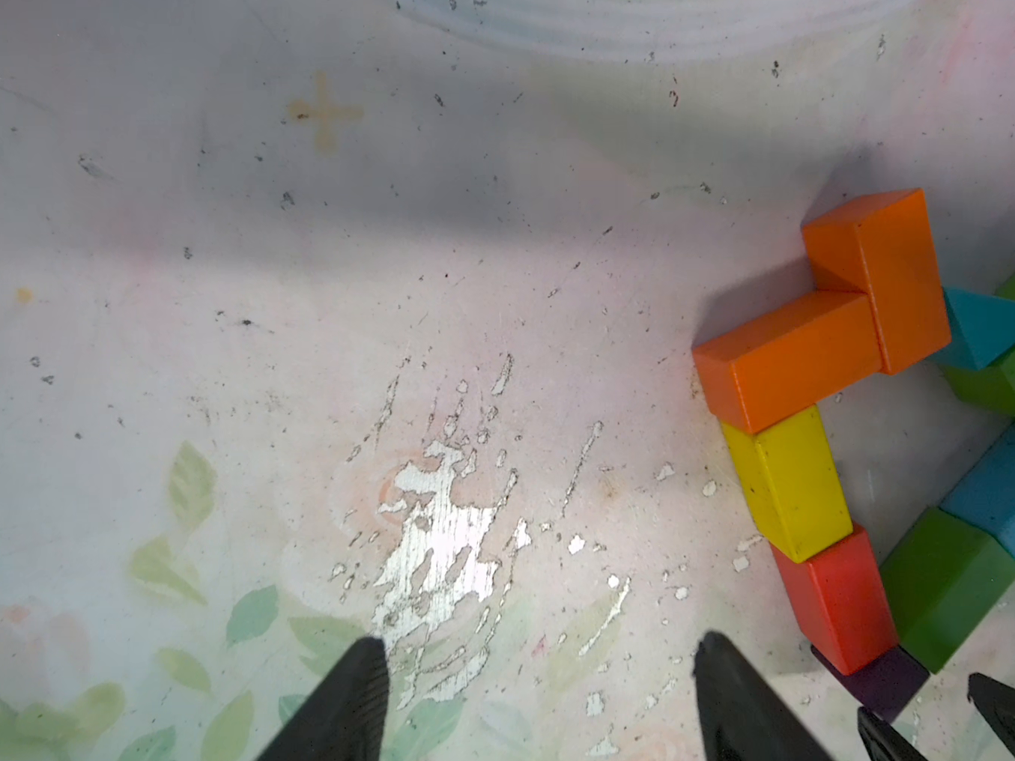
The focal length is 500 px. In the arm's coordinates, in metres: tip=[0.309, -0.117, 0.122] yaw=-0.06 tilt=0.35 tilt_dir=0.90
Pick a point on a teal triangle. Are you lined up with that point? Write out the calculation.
Teal triangle: at (984, 333)
Spot straight below the gripper: (486, 431)
Offset right in the picture ≈ 0.197 m
Offset up in the picture ≈ 0.034 m
Picture right, in the arm's axes = (cos(yaw), sin(yaw)) = (cos(-0.06), sin(-0.06)) = (0.998, -0.060)
Picture up, in the arm's axes = (-sin(yaw), cos(yaw)) = (0.060, 0.998)
Move = offset right × picture right + offset up × picture up = 0.197 × (0.998, -0.060) + 0.034 × (0.060, 0.998) = (0.199, 0.022) m
Target = tip + move = (0.309, -0.117) + (0.199, 0.022) = (0.508, -0.095) m
Distance to move = √(0.199² + 0.022²) = 0.200 m
Lined up (within 0.02 m)? 0.200 ≥ 0.02, so no
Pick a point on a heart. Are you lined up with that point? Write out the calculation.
Heart: at (925, 467)
Spot straight below the gripper: (486, 431)
Offset right in the picture ≈ 0.213 m
Offset up in the picture ≈ -0.033 m
Picture right, in the arm's axes = (cos(yaw), sin(yaw)) = (cos(-0.06), sin(-0.06)) = (0.998, -0.060)
Picture up, in the arm's axes = (-sin(yaw), cos(yaw)) = (0.060, 0.998)
Move = offset right × picture right + offset up × picture up = 0.213 × (0.998, -0.060) + (-0.033) × (0.060, 0.998) = (0.211, -0.046) m
Target = tip + move = (0.309, -0.117) + (0.211, -0.046) = (0.520, -0.163) m
Distance to move = √(0.211² + (-0.046)²) = 0.216 m
Lined up (within 0.02 m)? 0.216 ≥ 0.02, so no
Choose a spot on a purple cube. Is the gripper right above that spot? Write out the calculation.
Purple cube: at (882, 677)
Spot straight below the gripper: (486, 431)
Offset right in the picture ≈ 0.168 m
Offset up in the picture ≈ -0.107 m
Picture right, in the arm's axes = (cos(yaw), sin(yaw)) = (cos(-0.06), sin(-0.06)) = (0.998, -0.060)
Picture up, in the arm's axes = (-sin(yaw), cos(yaw)) = (0.060, 0.998)
Move = offset right × picture right + offset up × picture up = 0.168 × (0.998, -0.060) + (-0.107) × (0.060, 0.998) = (0.161, -0.117) m
Target = tip + move = (0.309, -0.117) + (0.161, -0.117) = (0.470, -0.234) m
Distance to move = √(0.161² + (-0.117)²) = 0.199 m
Lined up (within 0.02 m)? 0.199 ≥ 0.02, so no
